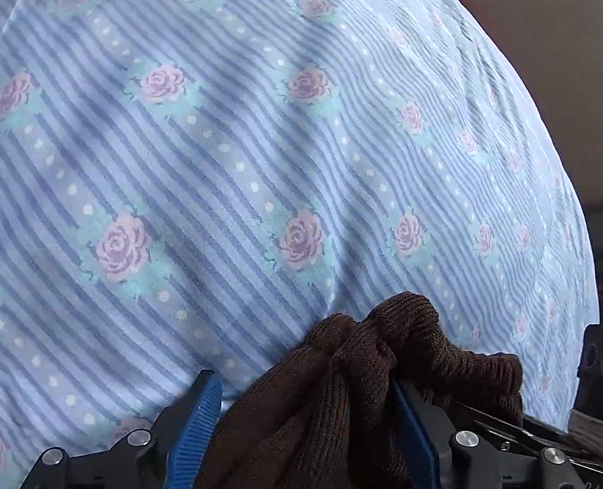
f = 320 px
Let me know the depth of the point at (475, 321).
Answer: 18.2 cm
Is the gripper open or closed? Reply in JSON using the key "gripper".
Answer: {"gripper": "open"}
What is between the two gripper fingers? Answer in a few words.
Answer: bunched-up brown fabric
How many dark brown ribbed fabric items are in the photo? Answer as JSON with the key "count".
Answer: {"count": 1}
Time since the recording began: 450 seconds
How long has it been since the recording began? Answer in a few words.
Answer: 450 seconds
